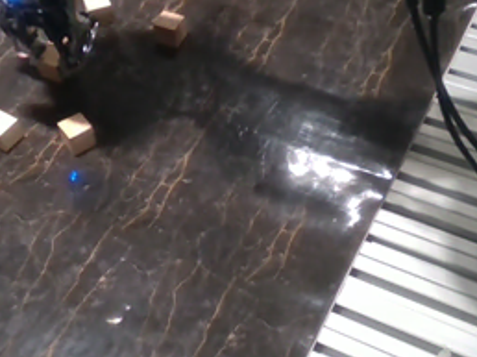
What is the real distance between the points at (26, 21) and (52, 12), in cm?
5.0
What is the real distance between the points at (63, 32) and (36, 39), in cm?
5.8
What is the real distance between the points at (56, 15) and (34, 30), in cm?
8.3
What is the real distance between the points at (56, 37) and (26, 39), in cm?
5.4
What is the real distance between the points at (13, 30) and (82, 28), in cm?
11.5
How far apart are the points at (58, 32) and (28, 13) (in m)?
0.040
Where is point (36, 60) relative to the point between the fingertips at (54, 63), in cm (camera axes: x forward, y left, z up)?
-0.5, 2.1, 0.4
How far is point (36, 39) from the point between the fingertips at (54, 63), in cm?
3.9
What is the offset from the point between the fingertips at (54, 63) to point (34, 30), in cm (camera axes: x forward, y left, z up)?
-2.7, 1.8, 3.8
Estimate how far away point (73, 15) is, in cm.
95.6
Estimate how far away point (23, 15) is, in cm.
96.5
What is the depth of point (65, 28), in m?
0.993
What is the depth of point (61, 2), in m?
0.946
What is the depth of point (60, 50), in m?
0.999
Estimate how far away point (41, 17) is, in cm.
95.6
